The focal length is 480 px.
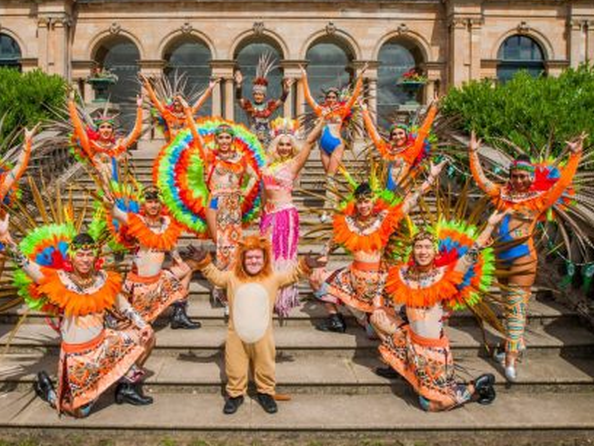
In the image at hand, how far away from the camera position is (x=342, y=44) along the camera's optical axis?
22385 millimetres

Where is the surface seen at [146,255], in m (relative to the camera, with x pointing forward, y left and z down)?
(4.98, 1.59, 0.35)

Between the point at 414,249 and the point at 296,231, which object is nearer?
the point at 414,249

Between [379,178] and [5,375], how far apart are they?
4.90 metres

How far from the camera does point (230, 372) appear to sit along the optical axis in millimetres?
4233

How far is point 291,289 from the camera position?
5250 millimetres

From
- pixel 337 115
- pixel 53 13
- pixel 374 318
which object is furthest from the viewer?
pixel 53 13

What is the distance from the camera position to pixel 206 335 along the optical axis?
5.29 meters

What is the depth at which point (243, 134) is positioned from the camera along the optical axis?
6085 millimetres

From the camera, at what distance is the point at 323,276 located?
5216 mm

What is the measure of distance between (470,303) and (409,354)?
705 mm

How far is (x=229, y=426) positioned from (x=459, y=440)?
1940 mm

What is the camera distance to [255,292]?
4.18 metres

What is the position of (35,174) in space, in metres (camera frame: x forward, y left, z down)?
(8.34, 4.73, -0.88)

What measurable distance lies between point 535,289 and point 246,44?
63.8 ft

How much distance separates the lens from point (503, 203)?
485 cm

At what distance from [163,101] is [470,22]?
1785 centimetres

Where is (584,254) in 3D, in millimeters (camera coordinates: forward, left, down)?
(5607, -3168, 339)

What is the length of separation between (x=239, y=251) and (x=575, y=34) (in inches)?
942

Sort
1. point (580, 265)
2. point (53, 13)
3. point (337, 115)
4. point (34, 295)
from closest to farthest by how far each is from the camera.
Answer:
1. point (34, 295)
2. point (580, 265)
3. point (337, 115)
4. point (53, 13)

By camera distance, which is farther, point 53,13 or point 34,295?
point 53,13

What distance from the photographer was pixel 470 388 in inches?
175

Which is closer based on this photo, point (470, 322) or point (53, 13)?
point (470, 322)
